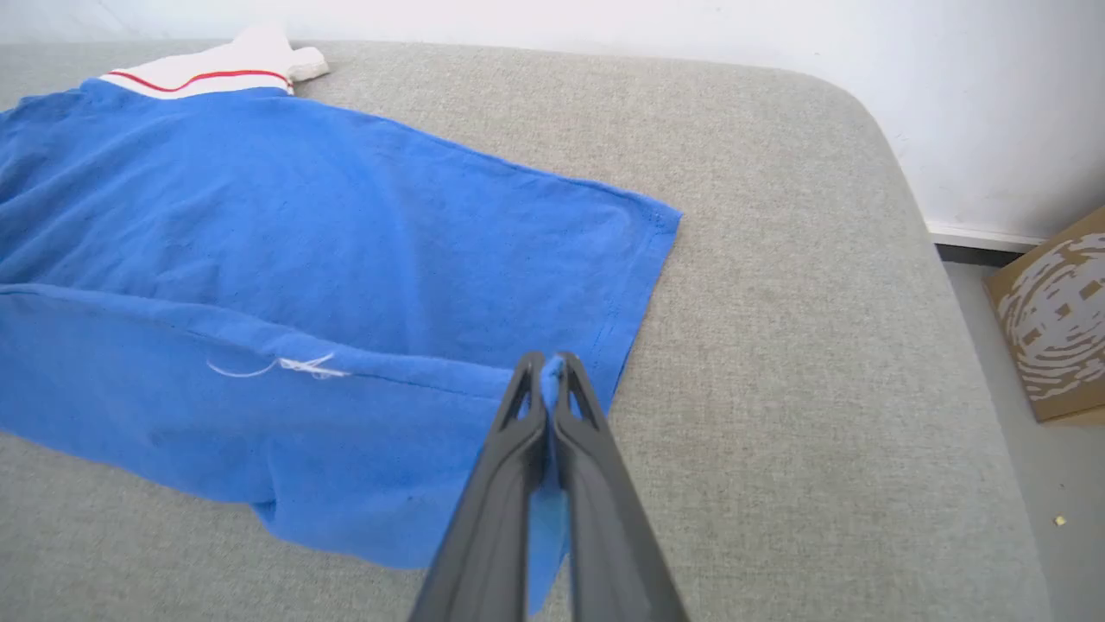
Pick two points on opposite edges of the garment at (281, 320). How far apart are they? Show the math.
Physical size ~ 24.3 cm
Edges: (212, 498), (362, 113)
Apparent size = sqrt((362 - 212)**2 + (498 - 113)**2) = 413 px
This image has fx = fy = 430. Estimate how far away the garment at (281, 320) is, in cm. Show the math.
Depth = focal length * physical size / apparent size = 430 * 24.3 / 413 = 25.3 cm
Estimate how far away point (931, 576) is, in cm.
18.7
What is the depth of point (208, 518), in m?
0.191
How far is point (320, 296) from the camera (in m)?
0.228
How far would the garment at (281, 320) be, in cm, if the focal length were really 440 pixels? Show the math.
Depth = focal length * physical size / apparent size = 440 * 24.3 / 413 = 25.9 cm
